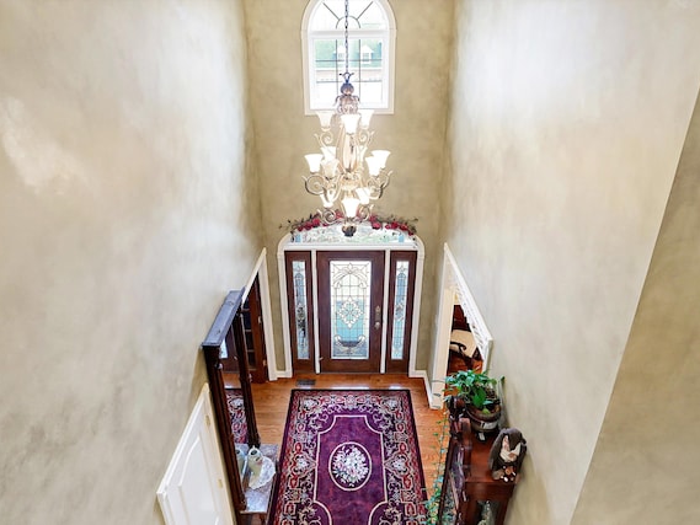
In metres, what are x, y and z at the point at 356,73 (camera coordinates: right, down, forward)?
(0.07, -2.11, 5.29)

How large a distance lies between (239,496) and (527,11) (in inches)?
172

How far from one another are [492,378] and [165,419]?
2.33m

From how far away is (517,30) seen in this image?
9.82 ft

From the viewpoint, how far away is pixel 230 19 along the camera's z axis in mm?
4378

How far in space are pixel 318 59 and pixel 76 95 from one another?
146 inches

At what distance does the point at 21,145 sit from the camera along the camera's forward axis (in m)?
1.63

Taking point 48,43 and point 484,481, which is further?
point 484,481

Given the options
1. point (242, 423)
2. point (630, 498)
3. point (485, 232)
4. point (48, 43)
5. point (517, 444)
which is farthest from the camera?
point (242, 423)

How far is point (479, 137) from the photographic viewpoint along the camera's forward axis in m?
3.91

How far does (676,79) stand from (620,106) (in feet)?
1.04

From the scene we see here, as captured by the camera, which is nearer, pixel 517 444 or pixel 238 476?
pixel 517 444

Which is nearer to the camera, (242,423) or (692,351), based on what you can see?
(692,351)

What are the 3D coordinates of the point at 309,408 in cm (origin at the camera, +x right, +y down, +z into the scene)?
(-52, 189, 611)

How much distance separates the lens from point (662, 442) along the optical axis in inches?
82.3

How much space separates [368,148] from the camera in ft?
17.7

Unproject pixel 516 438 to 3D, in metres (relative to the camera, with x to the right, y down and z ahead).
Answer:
(1.00, 1.06, 2.85)

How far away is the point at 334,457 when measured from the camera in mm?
5402

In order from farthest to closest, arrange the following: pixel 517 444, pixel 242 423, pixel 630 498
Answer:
pixel 242 423 > pixel 517 444 > pixel 630 498

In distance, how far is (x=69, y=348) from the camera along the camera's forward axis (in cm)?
187

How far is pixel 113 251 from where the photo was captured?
7.23 ft

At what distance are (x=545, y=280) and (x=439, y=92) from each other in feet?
10.7

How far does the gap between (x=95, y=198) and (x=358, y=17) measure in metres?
3.98
